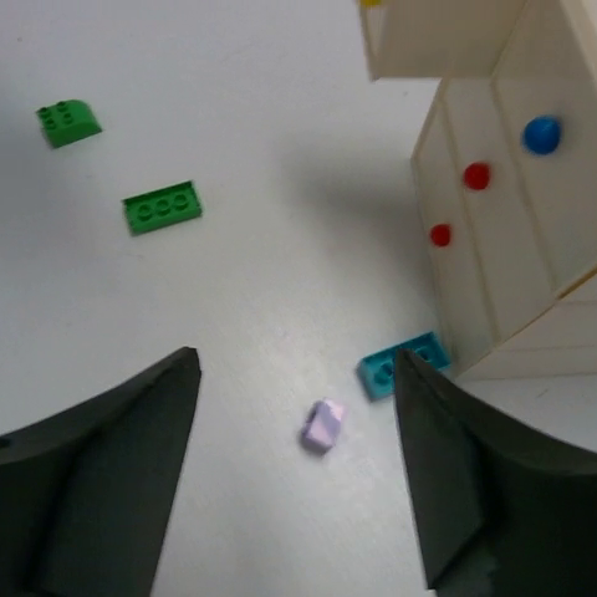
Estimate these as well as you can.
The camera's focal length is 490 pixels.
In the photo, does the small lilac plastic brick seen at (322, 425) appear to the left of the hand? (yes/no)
No.
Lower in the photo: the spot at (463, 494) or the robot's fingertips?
The spot at (463, 494).
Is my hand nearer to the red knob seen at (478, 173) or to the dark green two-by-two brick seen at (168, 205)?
The red knob.
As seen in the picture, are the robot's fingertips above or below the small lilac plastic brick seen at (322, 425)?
Above.
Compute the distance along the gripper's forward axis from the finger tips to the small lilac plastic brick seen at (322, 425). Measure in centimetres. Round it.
7 cm.
